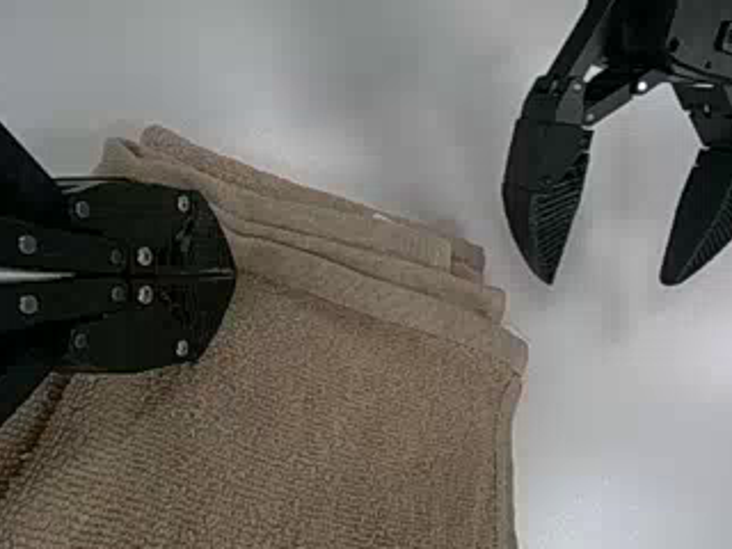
- the surface at (495, 211) or the surface at (229, 172) in front: the surface at (229, 172)
- further back: the surface at (300, 293) or the surface at (474, 142): the surface at (474, 142)
- camera range to the surface at (374, 170): 0.259 meters
- the surface at (438, 362) camera range: 0.236 meters
- the surface at (584, 309) distance from lens: 0.296 meters
- true distance the surface at (438, 362) to the surface at (374, 170): 0.103 meters
- distance the surface at (229, 172) to the surface at (300, 293): 0.062 meters
- direct distance the surface at (584, 309)–the surface at (474, 142): 0.122 meters
